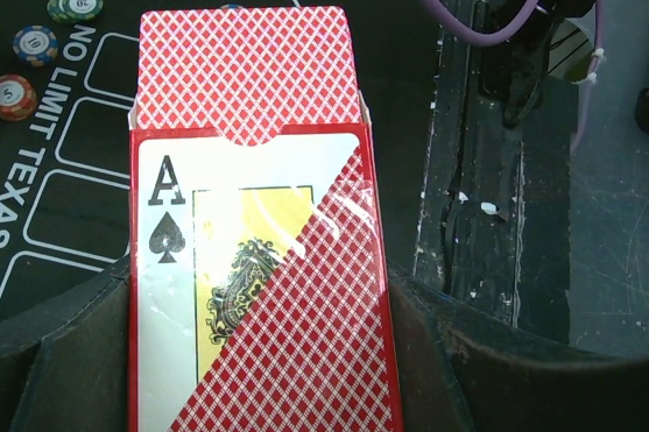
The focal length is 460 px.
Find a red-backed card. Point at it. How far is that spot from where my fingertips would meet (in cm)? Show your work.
Where the fingertips would meet: at (261, 259), depth: about 14.9 cm
Red-backed card: at (265, 377), depth: about 10.4 cm
Ahead = object depth - fingertip depth = 10.4 - 14.9 = -4.5 cm
Right of the fingertips: about 0.1 cm
Down from the fingertips: about 2.2 cm
Total distance = sqrt(ahead^2 + right^2 + down^2) = sqrt((-4.5)^2 + 0.1^2 + 2.2^2) = 5.0 cm
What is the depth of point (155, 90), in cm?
12.8
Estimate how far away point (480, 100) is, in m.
0.500
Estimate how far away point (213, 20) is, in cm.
13.8
